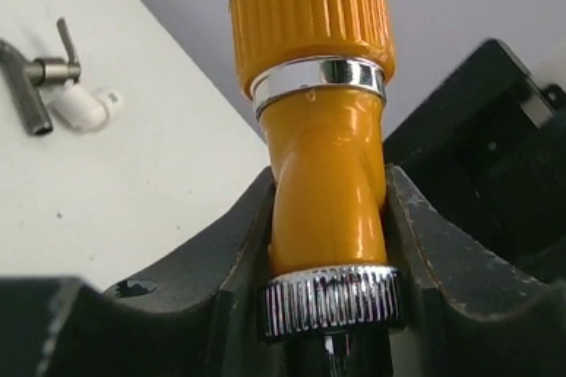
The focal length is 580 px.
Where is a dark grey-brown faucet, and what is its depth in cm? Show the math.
Position in the image: (27, 76)
Edge pixels: (11, 90), (79, 65)
Size in the image = sqrt((79 - 11)**2 + (90 - 65)**2) = 72 px
True size ~ 7.1 cm
Distance = focal length * true size / size in the image = 580 * 7.1 / 72 = 57.2 cm
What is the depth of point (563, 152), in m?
0.219
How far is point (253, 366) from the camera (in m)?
0.087
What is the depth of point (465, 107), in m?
0.226
